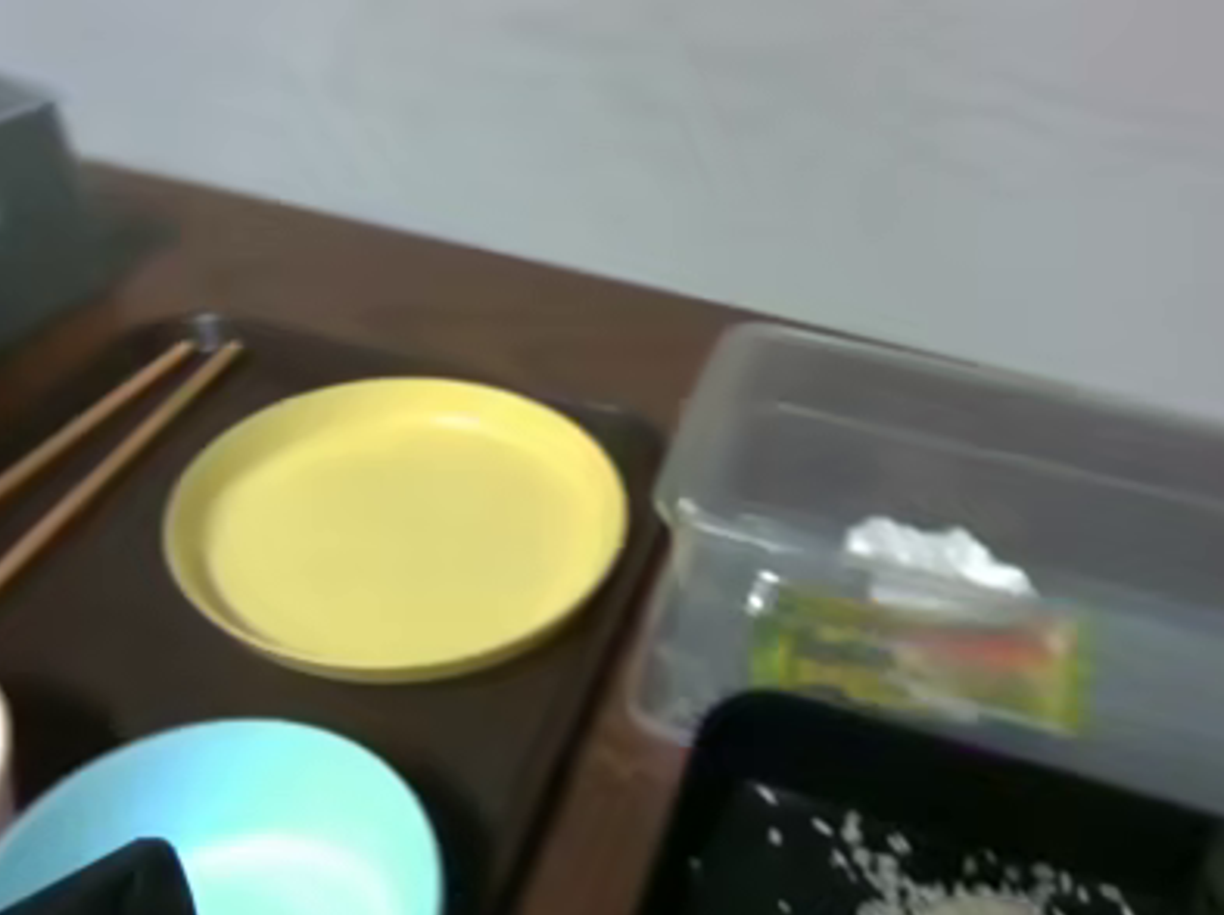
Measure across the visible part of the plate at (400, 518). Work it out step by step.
True span ≈ 18.1 cm
Edge pixels: (166, 529), (624, 529)
Span in pixels = 624 - 166 = 458 px
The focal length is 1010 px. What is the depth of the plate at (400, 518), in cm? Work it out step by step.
Depth = focal length * true span / span in pixels = 1010 * 18.1 / 458 = 39.9 cm
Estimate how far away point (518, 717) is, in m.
0.365
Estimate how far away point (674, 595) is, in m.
0.408
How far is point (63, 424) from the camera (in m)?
0.462
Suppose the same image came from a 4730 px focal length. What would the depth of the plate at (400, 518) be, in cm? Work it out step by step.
Depth = focal length * true span / span in pixels = 4730 * 18.1 / 458 = 186.9 cm
